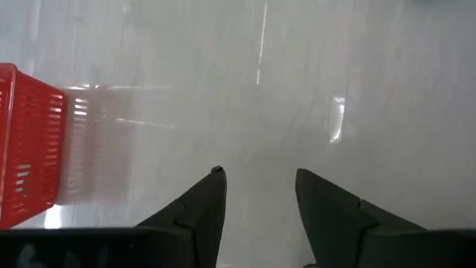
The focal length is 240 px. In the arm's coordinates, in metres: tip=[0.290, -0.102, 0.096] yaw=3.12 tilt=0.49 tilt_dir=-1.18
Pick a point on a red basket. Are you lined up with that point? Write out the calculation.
Red basket: at (32, 100)
Going straight down, the gripper lands at: (277, 169)
Gap right in the image ≈ -0.224 m
Gap up in the image ≈ 0.065 m
Image right, in the arm's axes = (cos(yaw), sin(yaw)) = (cos(3.12), sin(3.12)) = (-1.000, 0.022)
Image up, in the arm's axes = (-sin(yaw), cos(yaw)) = (-0.022, -1.000)
Move = gap right × image right + gap up × image up = -0.224 × (-1.000, 0.022) + 0.065 × (-0.022, -1.000) = (0.223, -0.070) m
Goal = tip + move = (0.290, -0.102) + (0.223, -0.070) = (0.513, -0.172) m
Distance to move = √(0.223² + (-0.070)²) = 0.234 m
Lined up (within 0.02 m)? 0.234 ≥ 0.02, so no
